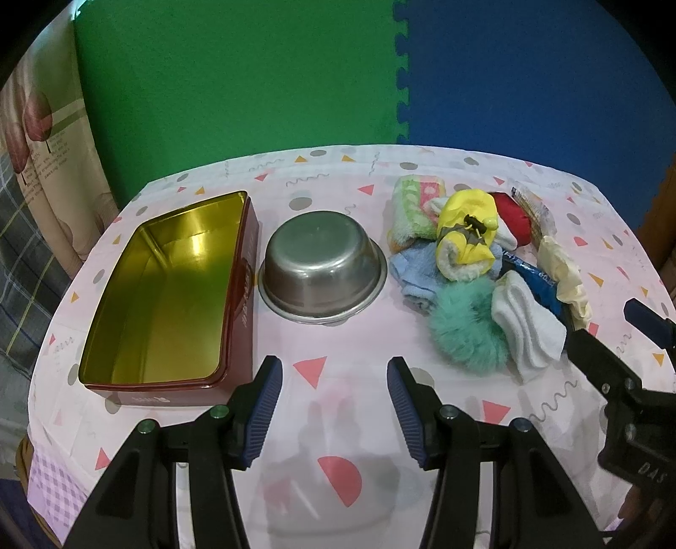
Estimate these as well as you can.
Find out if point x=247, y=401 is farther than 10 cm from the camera No
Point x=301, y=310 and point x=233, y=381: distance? 8.9 cm
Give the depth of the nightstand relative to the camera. No nightstand in view
